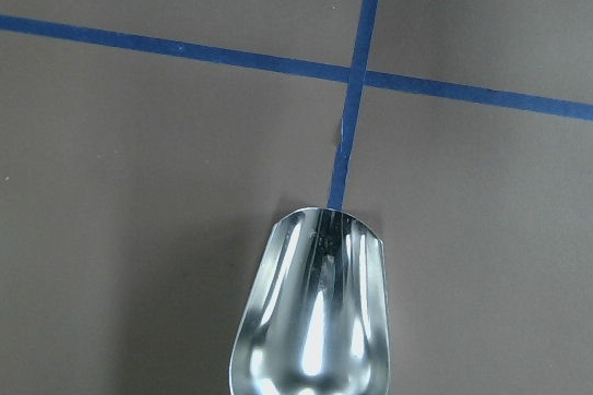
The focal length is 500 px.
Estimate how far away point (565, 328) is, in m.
0.330
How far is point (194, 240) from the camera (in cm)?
34.0
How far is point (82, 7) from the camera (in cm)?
33.5
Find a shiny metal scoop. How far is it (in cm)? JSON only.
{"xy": [309, 357], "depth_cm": 31.4}
